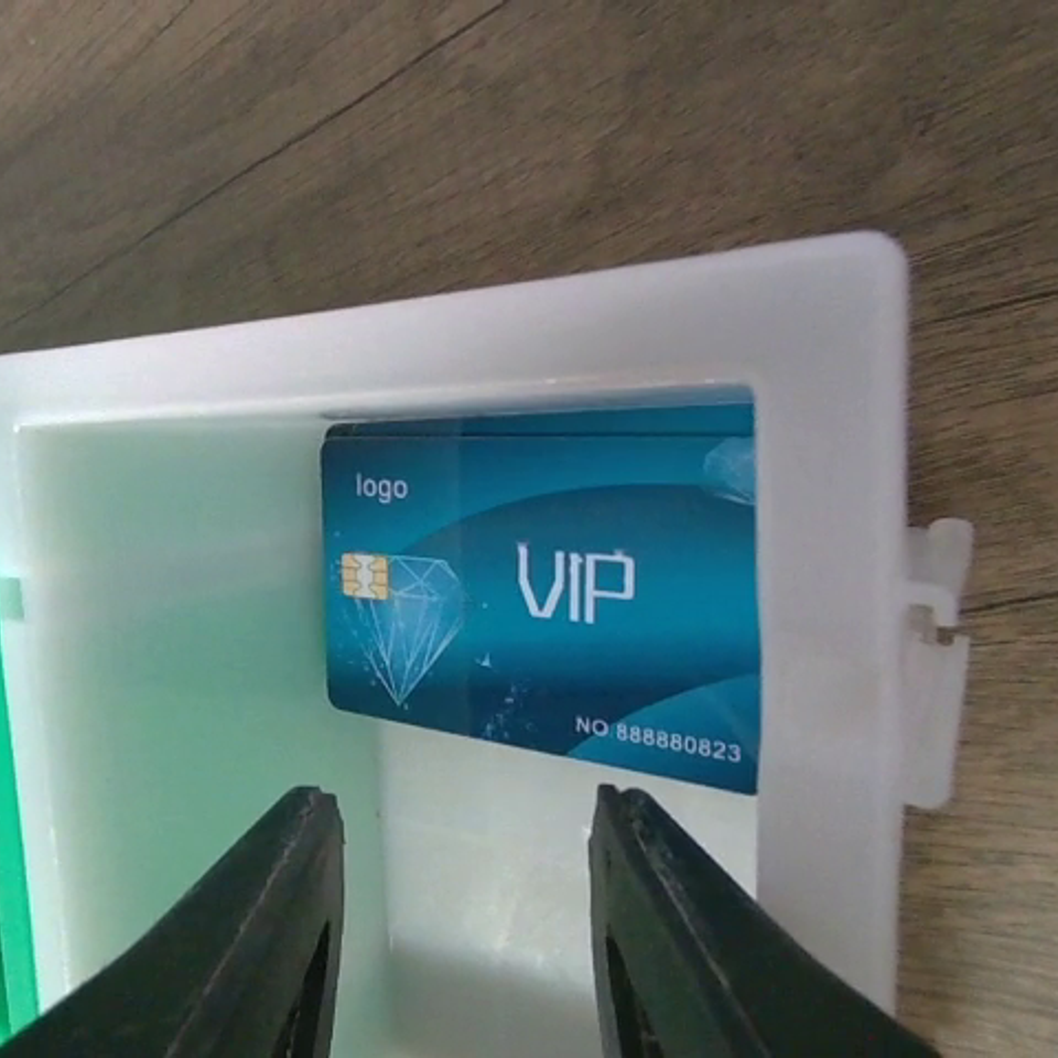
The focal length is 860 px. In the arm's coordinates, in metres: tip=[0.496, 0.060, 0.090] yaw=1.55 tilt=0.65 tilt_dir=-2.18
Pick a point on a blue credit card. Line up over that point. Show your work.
Blue credit card: at (543, 589)
Going straight down, the gripper lands at: (642, 716)
Gap right in the picture ≈ -0.017 m
Gap up in the picture ≈ 0.020 m
Picture right, in the arm's axes = (cos(yaw), sin(yaw)) = (cos(1.55), sin(1.55)) = (0.021, 1.000)
Picture up, in the arm's axes = (-sin(yaw), cos(yaw)) = (-1.000, 0.021)
Move = gap right × picture right + gap up × picture up = -0.017 × (0.021, 1.000) + 0.020 × (-1.000, 0.021) = (-0.020, -0.017) m
Target = tip + move = (0.496, 0.060) + (-0.020, -0.017) = (0.476, 0.043) m
Length of the move = √((-0.020)² + (-0.017)²) = 0.026 m
Already lined up (within 0.02 m)? 0.026 ≥ 0.02, so no
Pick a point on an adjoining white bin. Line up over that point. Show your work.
Adjoining white bin: at (146, 461)
Going straight down, the gripper lands at: (642, 716)
Gap right in the picture ≈ -0.069 m
Gap up in the picture ≈ 0.042 m
Picture right, in the arm's axes = (cos(yaw), sin(yaw)) = (cos(1.55), sin(1.55)) = (0.021, 1.000)
Picture up, in the arm's axes = (-sin(yaw), cos(yaw)) = (-1.000, 0.021)
Move = gap right × picture right + gap up × picture up = -0.069 × (0.021, 1.000) + 0.042 × (-1.000, 0.021) = (-0.043, -0.068) m
Target = tip + move = (0.496, 0.060) + (-0.043, -0.068) = (0.453, -0.008) m
Length of the move = √((-0.043)² + (-0.068)²) = 0.080 m
Already lined up (within 0.02 m)? 0.080 ≥ 0.02, so no
